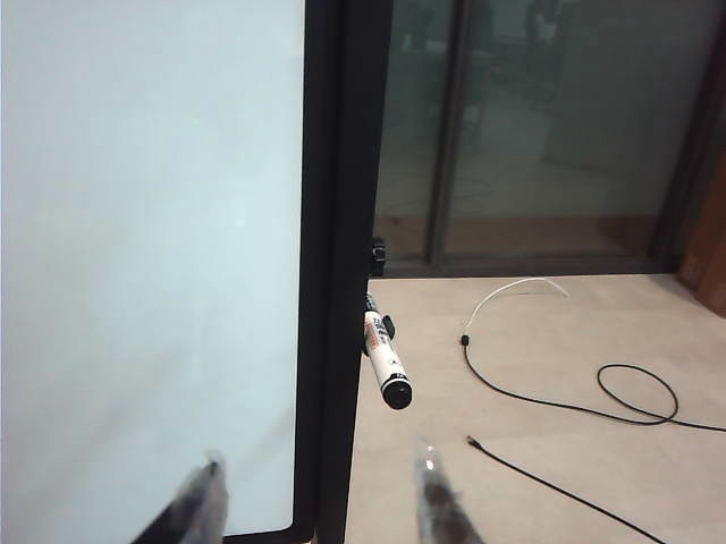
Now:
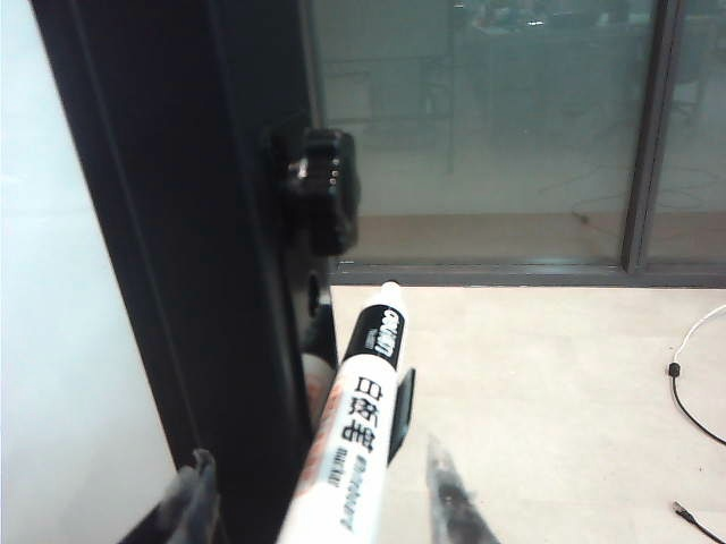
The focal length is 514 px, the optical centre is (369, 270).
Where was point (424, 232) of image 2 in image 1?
hidden
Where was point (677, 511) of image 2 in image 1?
[470, 442]
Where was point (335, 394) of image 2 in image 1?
[367, 323]
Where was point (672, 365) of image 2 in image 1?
[463, 337]
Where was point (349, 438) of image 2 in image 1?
[381, 334]
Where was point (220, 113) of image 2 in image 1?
[368, 240]
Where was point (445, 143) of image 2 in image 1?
hidden
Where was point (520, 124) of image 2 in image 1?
hidden
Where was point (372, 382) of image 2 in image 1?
[377, 319]
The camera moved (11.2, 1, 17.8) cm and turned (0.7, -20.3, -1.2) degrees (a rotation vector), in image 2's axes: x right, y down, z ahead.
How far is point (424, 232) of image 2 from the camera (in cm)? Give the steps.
In image 1: hidden, so can't triangulate
Depth by eye ≈ 182.7 cm
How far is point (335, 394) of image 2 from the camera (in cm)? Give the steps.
In image 1: (367, 323)
Lens distortion: small
Corrected for the turn = (367, 323) rotated by (-0.7, 20.3, 1.2) degrees = (556, 335)
Disparity in x = 556 - 335 = 221 px
Pixels from centre = 556 - 369 = 187 px
Depth = (focal length * move right - pixels from centre * move ahead) / disparity = (514 * 11.2 - 187 * 17.8) / 221 = (5756.8 - 3328.6) / 221 = 2428.2 / 221 = 11.0 cm
